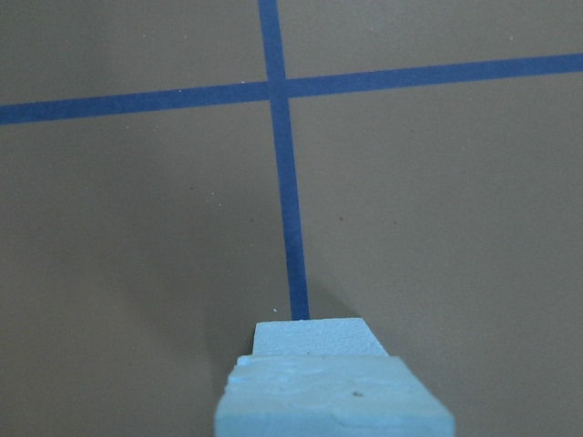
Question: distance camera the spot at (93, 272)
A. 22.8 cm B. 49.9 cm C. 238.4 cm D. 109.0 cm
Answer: A

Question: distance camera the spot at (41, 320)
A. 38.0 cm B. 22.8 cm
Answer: B

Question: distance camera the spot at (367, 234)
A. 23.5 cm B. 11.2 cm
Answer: A

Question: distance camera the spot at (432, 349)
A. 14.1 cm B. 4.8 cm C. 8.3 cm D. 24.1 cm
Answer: D

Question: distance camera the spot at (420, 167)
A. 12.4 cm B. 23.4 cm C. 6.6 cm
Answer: B

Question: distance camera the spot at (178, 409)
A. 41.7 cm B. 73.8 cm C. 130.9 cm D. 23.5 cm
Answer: D

